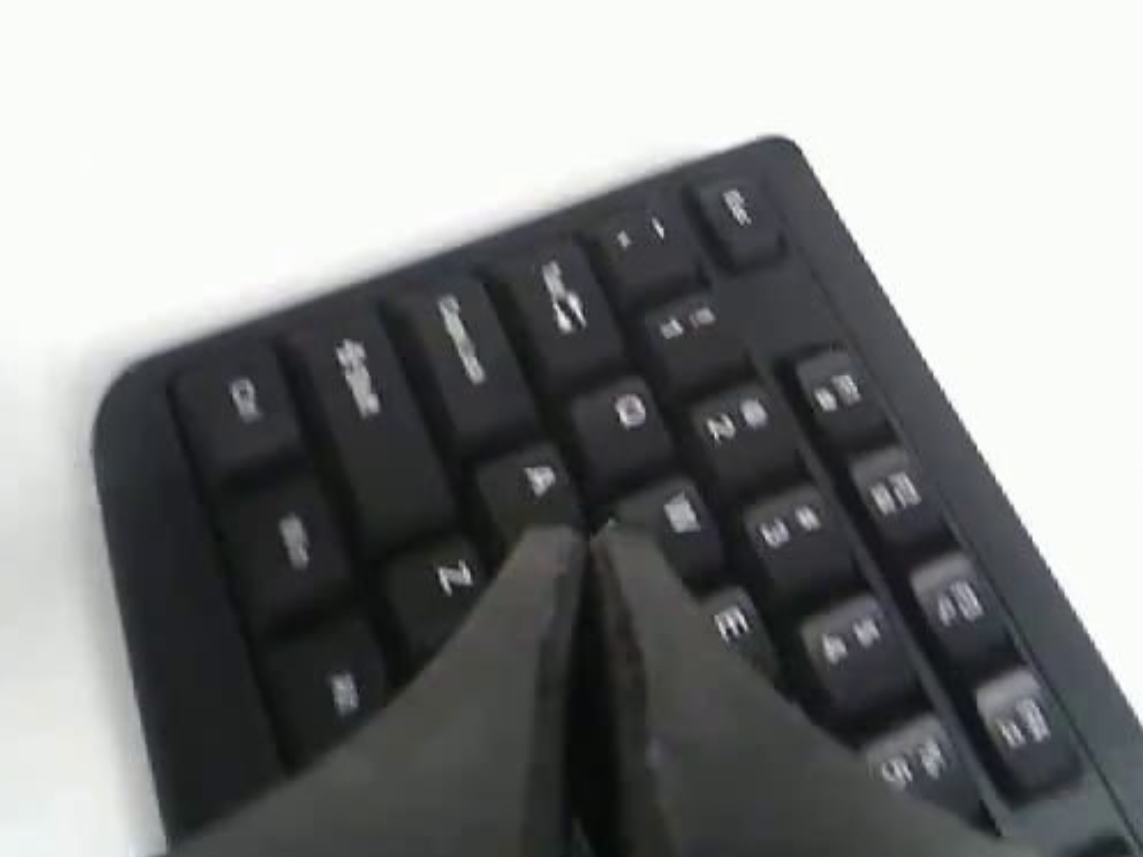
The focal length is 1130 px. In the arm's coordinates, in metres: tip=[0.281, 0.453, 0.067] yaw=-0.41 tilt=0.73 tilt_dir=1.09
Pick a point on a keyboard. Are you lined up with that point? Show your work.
Keyboard: pixel (413, 372)
Where the gripper would land, going straight down: (537, 711)
Error right in the image ≈ -0.024 m
Error up in the image ≈ 0.054 m
Image right, in the arm's axes = (cos(yaw), sin(yaw)) = (cos(-0.41), sin(-0.41)) = (0.917, -0.399)
Image up, in the arm's axes = (-sin(yaw), cos(yaw)) = (0.399, 0.917)
Move = error right · image right + error up · image up = -0.024 · (0.917, -0.399) + 0.054 · (0.399, 0.917) = (0.000, 0.059) m
New position = tip + move = (0.281, 0.453) + (0.000, 0.059) = (0.281, 0.512) m
Length of the move = √(0.000² + 0.059²) = 0.059 m
Lined up (within 0.02 m)? 0.059 ≥ 0.02, so no
